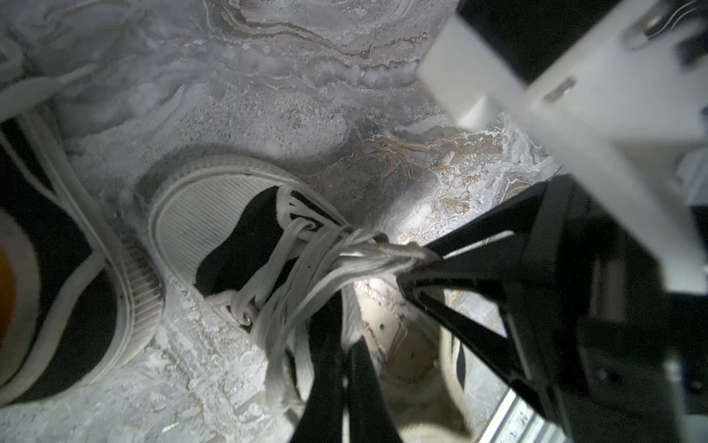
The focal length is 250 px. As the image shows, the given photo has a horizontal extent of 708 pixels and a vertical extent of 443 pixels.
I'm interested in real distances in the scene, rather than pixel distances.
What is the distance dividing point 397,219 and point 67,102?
248 mm

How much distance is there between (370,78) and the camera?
0.688ft

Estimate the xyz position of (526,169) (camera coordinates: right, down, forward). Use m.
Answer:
(0.178, -0.037, 0.246)

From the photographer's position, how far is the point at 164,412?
17.8 centimetres

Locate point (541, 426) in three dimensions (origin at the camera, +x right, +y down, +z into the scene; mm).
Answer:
(198, 208, 252)

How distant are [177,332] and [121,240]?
0.235 ft

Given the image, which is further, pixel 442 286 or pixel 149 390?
pixel 149 390

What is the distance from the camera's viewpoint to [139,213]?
0.17m

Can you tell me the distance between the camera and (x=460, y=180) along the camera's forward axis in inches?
9.05

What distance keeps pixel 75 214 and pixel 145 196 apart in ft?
0.14

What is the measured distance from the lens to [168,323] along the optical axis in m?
0.18

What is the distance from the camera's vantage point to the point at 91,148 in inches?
6.59

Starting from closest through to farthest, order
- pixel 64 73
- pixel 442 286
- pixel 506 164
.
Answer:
pixel 442 286, pixel 64 73, pixel 506 164

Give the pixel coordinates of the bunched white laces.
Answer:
(345, 255)

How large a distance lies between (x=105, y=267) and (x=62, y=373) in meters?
0.06

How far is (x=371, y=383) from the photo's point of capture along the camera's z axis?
0.07 metres

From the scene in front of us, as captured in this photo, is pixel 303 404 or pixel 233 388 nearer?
pixel 303 404

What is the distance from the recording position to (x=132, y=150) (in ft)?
0.57
